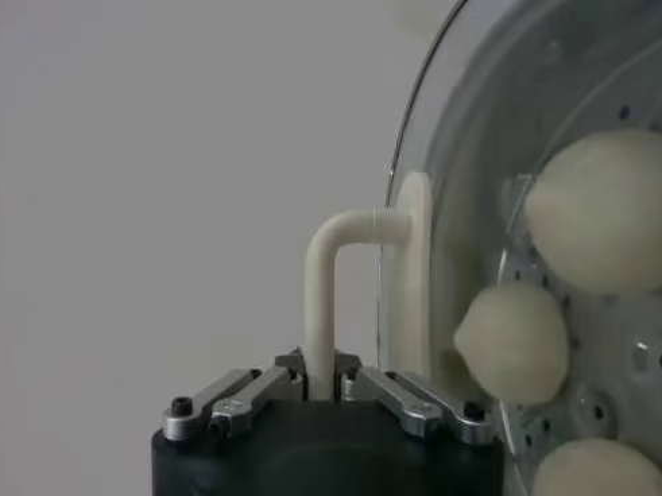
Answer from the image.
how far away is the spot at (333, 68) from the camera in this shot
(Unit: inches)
21.3 in
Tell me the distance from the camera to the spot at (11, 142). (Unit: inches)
19.0 in
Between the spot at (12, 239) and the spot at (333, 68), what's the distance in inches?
16.5 in
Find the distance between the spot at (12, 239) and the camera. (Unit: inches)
18.3 in
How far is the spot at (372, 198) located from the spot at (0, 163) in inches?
16.9 in
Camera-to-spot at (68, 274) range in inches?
18.4 in
